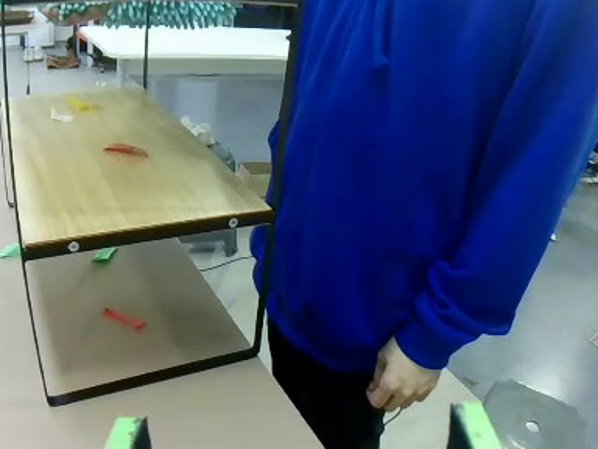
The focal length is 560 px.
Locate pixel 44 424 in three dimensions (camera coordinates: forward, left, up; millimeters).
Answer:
(416, 214, -166)

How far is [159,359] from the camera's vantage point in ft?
1.689

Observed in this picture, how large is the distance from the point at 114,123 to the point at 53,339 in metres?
0.249

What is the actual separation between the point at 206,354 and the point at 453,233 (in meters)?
0.265

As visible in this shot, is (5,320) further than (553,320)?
No

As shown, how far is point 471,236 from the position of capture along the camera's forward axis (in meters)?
0.493

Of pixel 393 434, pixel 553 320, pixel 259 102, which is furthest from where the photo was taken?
pixel 259 102

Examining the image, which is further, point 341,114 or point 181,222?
point 341,114

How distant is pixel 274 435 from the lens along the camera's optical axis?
1.489 feet

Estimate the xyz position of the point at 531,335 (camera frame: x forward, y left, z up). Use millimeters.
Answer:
(2020, -908, -420)

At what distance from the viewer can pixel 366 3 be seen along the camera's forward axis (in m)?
0.484

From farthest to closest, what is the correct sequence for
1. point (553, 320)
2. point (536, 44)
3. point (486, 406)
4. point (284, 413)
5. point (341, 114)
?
1. point (553, 320)
2. point (486, 406)
3. point (341, 114)
4. point (284, 413)
5. point (536, 44)

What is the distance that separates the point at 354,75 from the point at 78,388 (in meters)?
0.375

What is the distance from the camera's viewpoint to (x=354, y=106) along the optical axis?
0.507 meters

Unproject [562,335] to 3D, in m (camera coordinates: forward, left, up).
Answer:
(2.049, -1.064, -0.431)

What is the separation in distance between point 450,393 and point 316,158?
142.6 cm

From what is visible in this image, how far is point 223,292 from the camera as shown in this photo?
7.059 ft

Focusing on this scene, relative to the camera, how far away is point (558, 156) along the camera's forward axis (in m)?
0.424

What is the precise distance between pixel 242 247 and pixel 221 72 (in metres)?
0.897

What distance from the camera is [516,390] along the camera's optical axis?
3.956ft

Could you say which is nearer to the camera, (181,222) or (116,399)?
(181,222)

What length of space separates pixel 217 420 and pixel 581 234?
3.055 meters

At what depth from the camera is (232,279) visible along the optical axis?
2.236 m
